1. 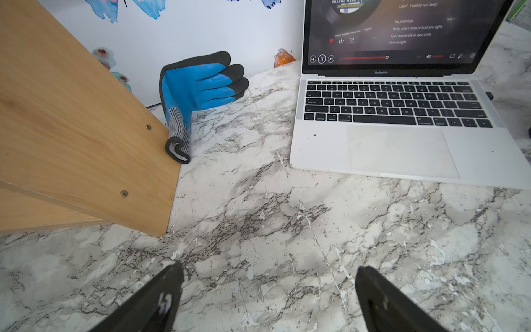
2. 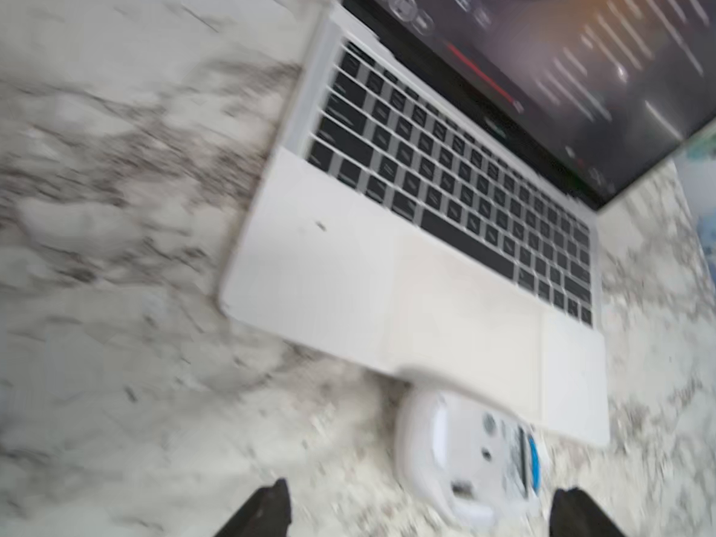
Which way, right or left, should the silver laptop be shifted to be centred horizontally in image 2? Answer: left
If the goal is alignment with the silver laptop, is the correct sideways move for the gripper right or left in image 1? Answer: right
